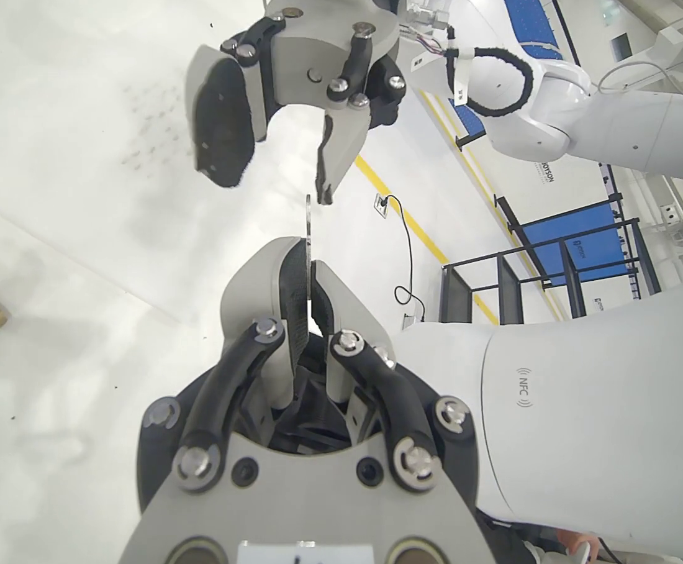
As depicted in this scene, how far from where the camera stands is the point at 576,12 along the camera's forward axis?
2992 mm

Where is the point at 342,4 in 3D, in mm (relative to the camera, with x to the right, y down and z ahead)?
(1, -149, 148)

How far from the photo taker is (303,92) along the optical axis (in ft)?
0.51

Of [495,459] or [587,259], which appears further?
[587,259]

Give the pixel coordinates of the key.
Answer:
[307,236]

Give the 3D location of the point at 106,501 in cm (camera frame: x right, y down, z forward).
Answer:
(-16.2, 15.4, 18.8)

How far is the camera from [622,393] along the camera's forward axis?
25.6 cm

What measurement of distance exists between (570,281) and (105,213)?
6.957ft

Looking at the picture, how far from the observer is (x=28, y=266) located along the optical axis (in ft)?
0.57

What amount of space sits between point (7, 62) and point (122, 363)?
0.797ft

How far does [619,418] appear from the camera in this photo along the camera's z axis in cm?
25.1

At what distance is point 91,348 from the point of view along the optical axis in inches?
7.70

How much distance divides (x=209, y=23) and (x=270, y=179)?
203 mm

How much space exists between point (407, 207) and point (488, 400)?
75.45 inches

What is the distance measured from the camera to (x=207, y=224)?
0.912ft

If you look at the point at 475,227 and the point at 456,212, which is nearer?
the point at 456,212

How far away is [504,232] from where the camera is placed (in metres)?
4.04

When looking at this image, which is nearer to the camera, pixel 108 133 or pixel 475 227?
pixel 108 133
